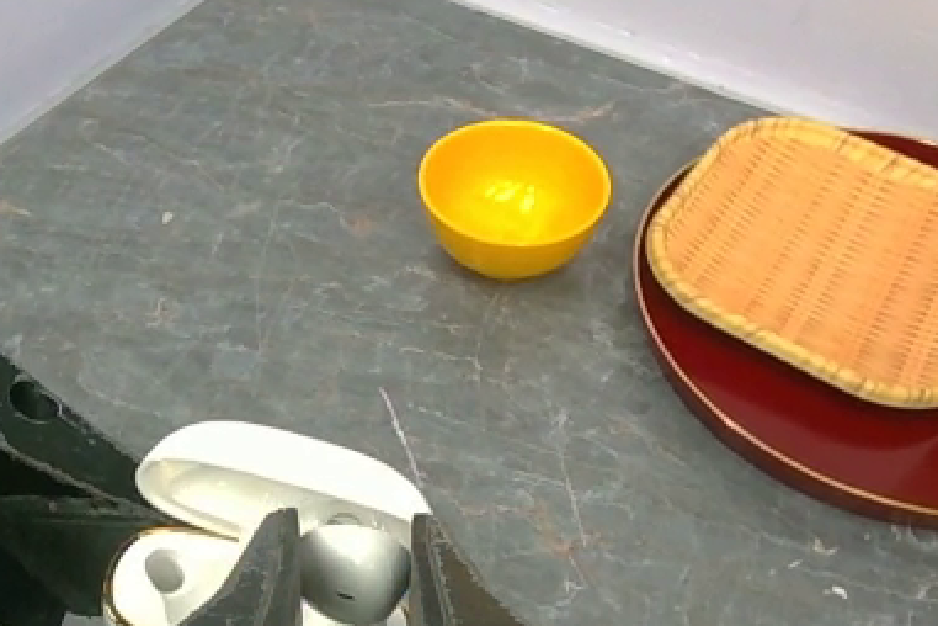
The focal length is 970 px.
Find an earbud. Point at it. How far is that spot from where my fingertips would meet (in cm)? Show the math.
Where the fingertips would meet: pixel (359, 538), depth ≈ 14.9 cm
Earbud: pixel (353, 563), depth ≈ 14.0 cm
Ahead = object depth − fingertip depth = 14.0 − 14.9 = -0.9 cm
Right of the fingertips ≈ -0.1 cm
Down from the fingertips ≈ 0.2 cm
Straight-line distance = √(ahead² + right² + down²) = √((-0.9)² + (-0.1)² + 0.2²) = 0.9 cm
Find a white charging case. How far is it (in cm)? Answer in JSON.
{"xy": [220, 474], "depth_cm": 16.2}
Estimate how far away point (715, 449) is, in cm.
51.4
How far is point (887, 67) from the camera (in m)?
0.66
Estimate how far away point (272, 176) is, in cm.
65.8
